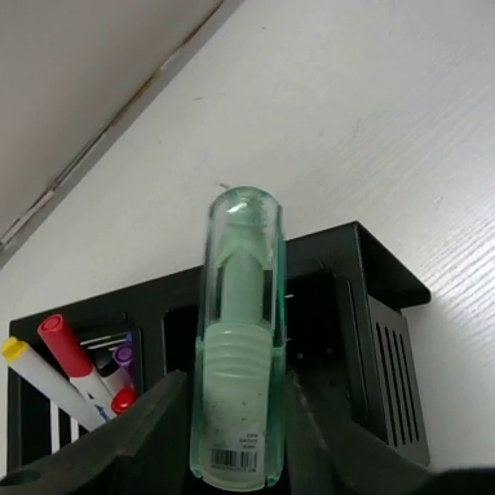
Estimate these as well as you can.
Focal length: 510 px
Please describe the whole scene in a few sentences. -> A pale green object with a clear, tinted casing is held up in the middle of the view, with dark gripper fingers at the bottom. Behind it is a black organizer with several pens and markers in its left compartment. The organizer sits on a whitish surface with a faint grain, and a strip of trim runs along the edge at the upper left.
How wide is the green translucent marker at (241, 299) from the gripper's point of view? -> 2.4 cm
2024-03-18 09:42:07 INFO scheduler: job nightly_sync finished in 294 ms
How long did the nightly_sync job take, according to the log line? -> The nightly_sync job took 294 ms.
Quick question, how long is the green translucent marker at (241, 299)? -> 8.5 cm
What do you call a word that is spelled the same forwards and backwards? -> It is called a palindrome.
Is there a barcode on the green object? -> Yes, there is a barcode label near its lower end.
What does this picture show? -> It shows a gripper holding a translucent green object above a black desk organizer with markers in it, on a pale surface.
